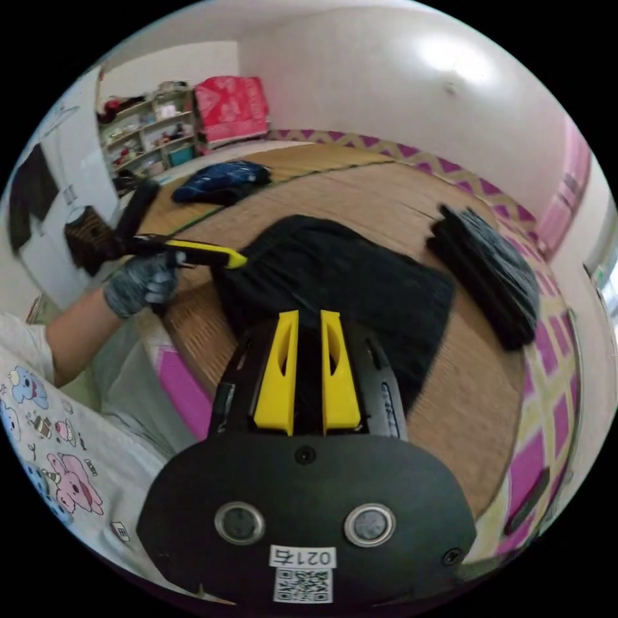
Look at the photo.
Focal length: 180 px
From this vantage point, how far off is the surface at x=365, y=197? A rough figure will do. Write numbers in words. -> twenty-one inches
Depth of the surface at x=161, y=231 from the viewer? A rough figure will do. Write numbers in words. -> sixteen inches
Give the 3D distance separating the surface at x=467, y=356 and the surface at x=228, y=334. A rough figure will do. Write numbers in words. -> fifteen inches
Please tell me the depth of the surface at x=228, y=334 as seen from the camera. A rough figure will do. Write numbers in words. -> ten inches
